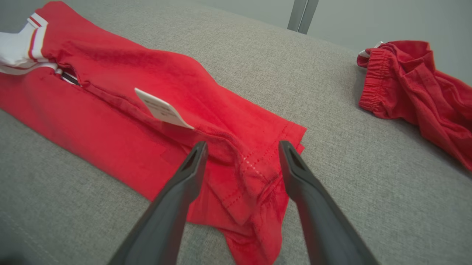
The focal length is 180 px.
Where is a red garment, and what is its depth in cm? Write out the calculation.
Position in the image: (90, 116)
Endpoints: (125, 183), (199, 64)
Span in pixels = √((199 - 125)² + (183 - 64)²) = 140 px
Real span ≈ 11.9 cm
Depth = focal length · real span / span in pixels = 180 · 11.9 / 140 = 15.3 cm
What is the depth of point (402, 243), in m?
0.124
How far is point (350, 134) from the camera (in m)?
0.178
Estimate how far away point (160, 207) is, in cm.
6.6
